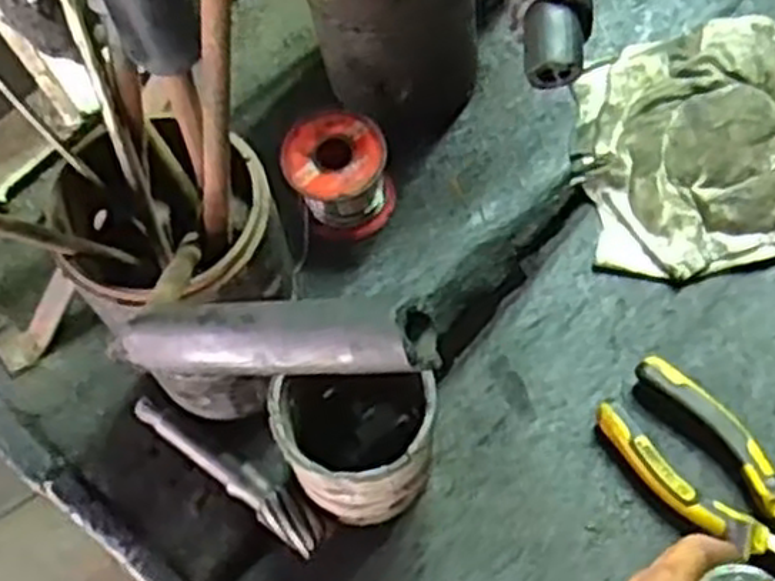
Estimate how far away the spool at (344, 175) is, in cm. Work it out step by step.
Edges: (337, 110), (337, 239)
Physical span ≈ 7.0 cm
Span in the image = 239 - 110 = 129 px
Focal length ≈ 980 px
Depth = focal length · physical span / span in the image = 980 · 7.0 / 129 = 53.2 cm
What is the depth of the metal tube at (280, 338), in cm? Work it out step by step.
Edges: (117, 340), (436, 334)
Physical span ≈ 7.6 cm
Span in the image = √((436 - 117)² + (340 - 334)²) = 319 px
Depth = focal length · physical span / span in the image = 980 · 7.6 / 319 = 23.3 cm
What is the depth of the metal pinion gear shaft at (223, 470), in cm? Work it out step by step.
Edges: (144, 396), (320, 545)
Physical span ≈ 11.4 cm
Span in the image = √((320 - 144)² + (545 - 396)²) = 231 px
Depth = focal length · physical span / span in the image = 980 · 11.4 / 231 = 48.4 cm
